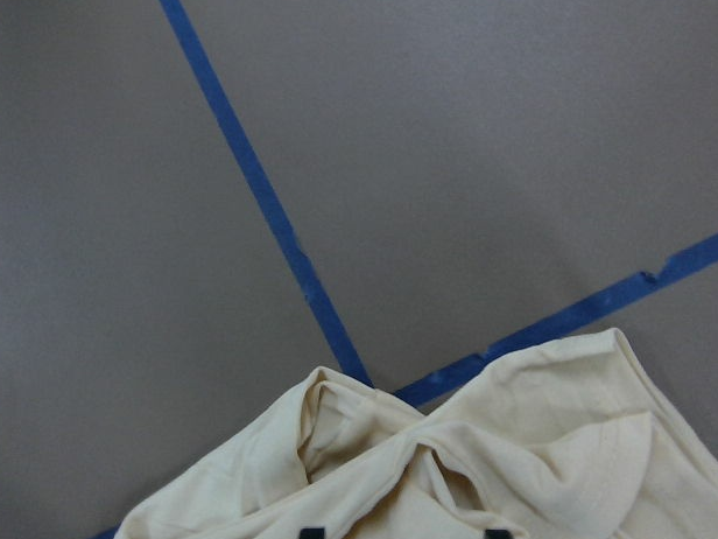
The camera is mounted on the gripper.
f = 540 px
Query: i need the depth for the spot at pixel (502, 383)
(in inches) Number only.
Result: 8.6
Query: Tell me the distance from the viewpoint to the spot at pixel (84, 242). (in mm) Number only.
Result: 281
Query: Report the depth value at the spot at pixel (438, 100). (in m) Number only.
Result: 0.241
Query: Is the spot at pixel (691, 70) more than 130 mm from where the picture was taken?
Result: Yes
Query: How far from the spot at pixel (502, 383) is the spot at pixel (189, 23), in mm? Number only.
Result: 233
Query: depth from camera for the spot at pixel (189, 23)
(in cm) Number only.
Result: 27.6
